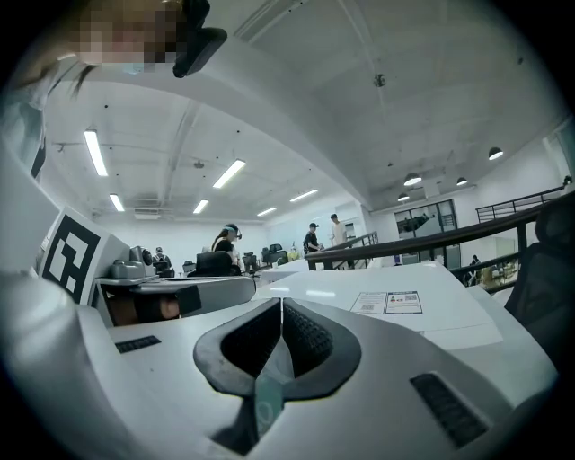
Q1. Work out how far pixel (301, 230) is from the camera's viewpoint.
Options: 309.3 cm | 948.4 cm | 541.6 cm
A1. 541.6 cm

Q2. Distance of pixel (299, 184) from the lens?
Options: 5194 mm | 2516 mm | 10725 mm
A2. 5194 mm

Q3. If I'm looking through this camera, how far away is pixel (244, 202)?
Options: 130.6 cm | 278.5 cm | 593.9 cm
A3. 593.9 cm

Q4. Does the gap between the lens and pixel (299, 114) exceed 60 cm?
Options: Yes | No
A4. Yes

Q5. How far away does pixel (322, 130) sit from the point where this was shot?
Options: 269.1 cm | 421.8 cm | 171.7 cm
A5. 171.7 cm

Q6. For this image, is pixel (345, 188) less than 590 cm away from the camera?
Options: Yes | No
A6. Yes

